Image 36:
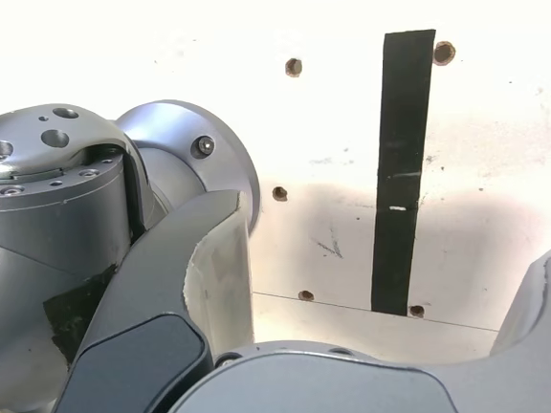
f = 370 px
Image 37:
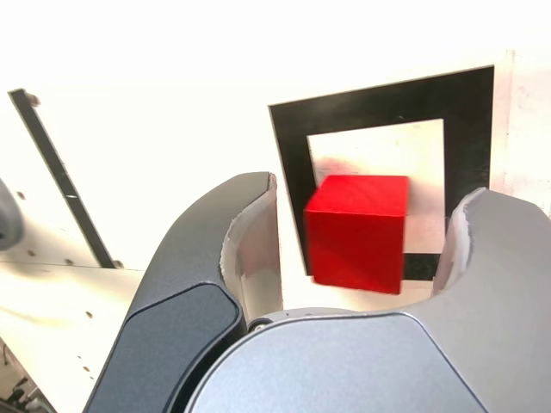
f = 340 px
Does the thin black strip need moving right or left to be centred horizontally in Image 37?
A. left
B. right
B
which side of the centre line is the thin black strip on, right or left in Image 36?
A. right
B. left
A
